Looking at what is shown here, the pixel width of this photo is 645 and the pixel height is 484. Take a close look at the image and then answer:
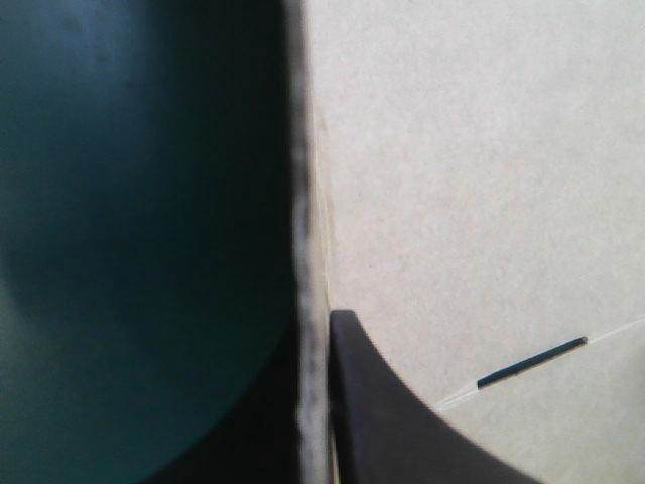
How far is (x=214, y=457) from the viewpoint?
2.53 inches

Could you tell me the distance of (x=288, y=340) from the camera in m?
0.100

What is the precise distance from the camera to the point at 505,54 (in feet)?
0.478

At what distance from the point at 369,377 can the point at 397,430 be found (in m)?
0.016

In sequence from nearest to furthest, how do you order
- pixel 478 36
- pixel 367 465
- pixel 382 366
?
pixel 367 465, pixel 382 366, pixel 478 36

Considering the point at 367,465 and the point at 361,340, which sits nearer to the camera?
the point at 367,465

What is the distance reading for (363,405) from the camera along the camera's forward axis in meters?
0.077

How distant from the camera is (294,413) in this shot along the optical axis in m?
0.076

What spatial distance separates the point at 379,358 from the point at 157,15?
0.086 metres

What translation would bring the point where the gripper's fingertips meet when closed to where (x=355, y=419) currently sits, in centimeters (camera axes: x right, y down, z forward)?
(0.4, -0.2, -4.7)

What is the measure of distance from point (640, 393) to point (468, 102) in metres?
0.147

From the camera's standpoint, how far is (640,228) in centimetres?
18.3

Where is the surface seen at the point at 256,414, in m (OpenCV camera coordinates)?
(-0.009, 0.030, 0.075)

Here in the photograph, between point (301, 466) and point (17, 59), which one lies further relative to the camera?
point (17, 59)

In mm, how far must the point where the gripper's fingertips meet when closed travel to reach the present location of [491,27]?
100

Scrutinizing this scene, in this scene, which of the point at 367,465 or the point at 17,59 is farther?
the point at 17,59

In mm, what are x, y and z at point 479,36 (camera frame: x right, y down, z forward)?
(45, -51, 141)

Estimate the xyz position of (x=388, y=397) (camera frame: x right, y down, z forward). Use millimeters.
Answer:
(11, 29, 79)

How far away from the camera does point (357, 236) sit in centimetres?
13.9

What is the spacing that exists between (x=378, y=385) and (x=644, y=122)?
0.148m

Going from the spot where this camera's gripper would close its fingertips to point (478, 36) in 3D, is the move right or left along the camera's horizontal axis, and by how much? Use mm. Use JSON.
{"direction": "right", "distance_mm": 43}

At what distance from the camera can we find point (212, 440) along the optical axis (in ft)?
0.226

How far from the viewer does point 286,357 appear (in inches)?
3.67

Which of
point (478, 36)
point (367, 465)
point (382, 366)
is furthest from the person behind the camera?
point (478, 36)
